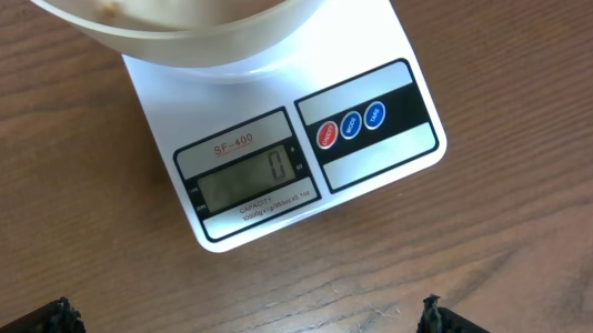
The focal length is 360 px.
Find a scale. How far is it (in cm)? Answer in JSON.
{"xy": [297, 127], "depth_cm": 19.8}
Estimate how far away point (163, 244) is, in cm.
21.6
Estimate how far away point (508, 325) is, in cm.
20.6
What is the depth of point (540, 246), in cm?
20.8
